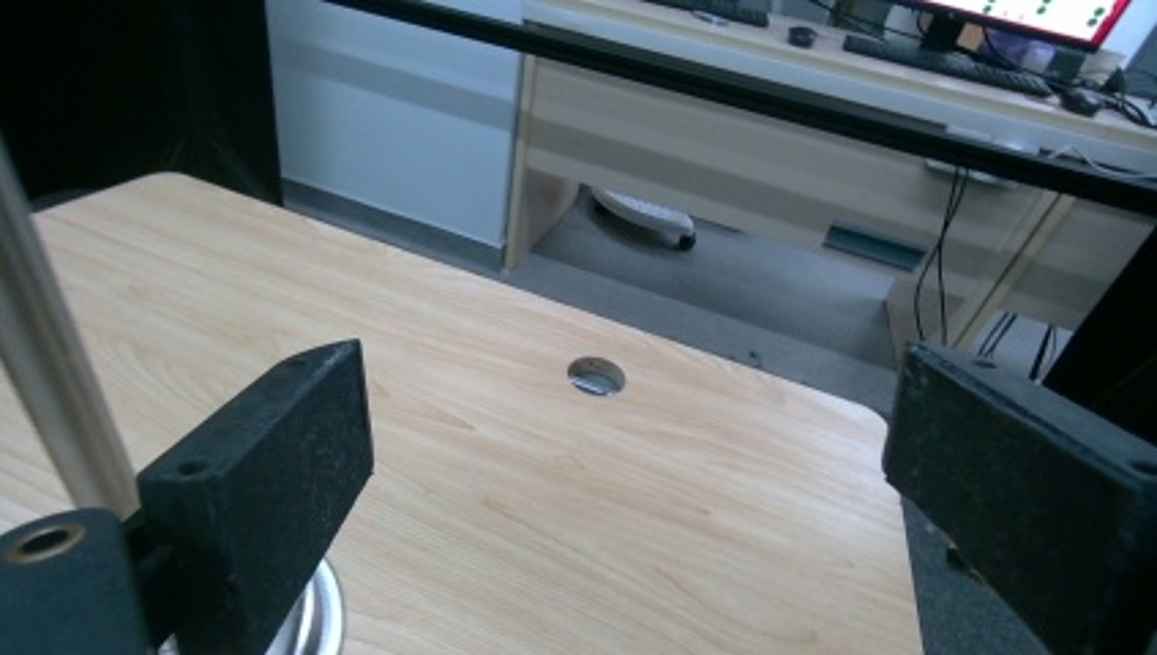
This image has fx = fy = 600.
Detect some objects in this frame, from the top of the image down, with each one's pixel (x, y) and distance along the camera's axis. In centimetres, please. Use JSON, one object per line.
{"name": "black computer mouse", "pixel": [803, 36], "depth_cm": 128.4}
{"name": "black keyboard", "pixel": [950, 64], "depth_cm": 129.8}
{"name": "black computer mouse", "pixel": [1084, 102], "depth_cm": 119.1}
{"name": "wooden desk", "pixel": [1008, 246], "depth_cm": 128.9}
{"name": "silver metal pole", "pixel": [42, 350], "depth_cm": 17.1}
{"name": "wooden desk", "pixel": [547, 478], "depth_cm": 40.5}

